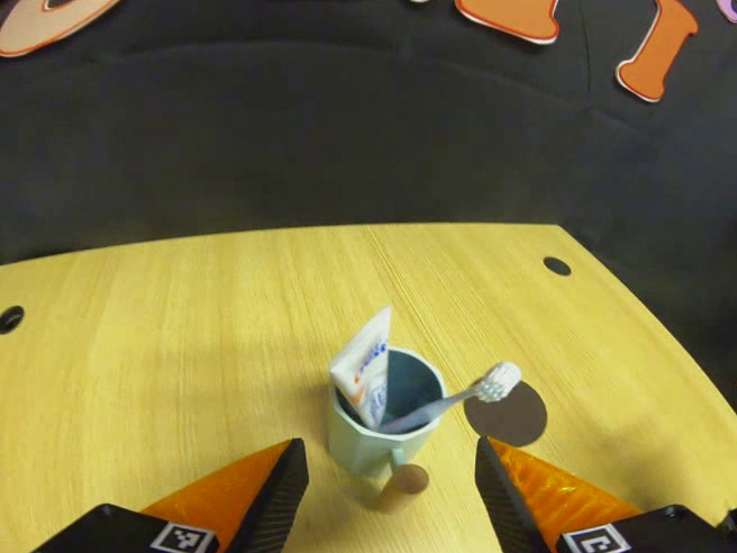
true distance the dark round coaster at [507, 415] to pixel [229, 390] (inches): 11.3
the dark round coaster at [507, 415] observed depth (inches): 13.0
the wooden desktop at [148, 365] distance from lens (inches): 12.9
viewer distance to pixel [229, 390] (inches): 12.7
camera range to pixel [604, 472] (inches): 10.5
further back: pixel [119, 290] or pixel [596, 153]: pixel [596, 153]
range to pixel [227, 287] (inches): 17.4
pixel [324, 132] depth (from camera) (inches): 15.8
